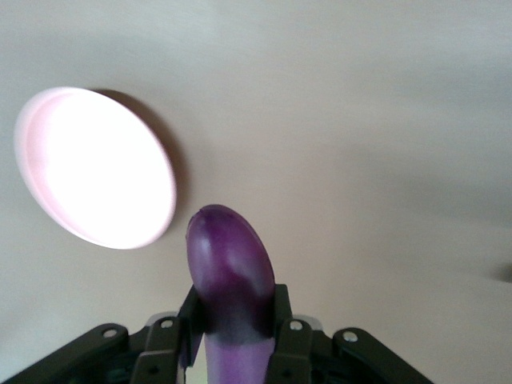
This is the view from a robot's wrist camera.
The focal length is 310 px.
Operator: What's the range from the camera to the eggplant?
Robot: 123 millimetres.
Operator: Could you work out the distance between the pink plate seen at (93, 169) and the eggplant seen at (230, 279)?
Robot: 322 millimetres.
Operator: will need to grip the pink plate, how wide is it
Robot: 205 millimetres.
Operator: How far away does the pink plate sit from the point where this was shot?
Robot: 375 millimetres.
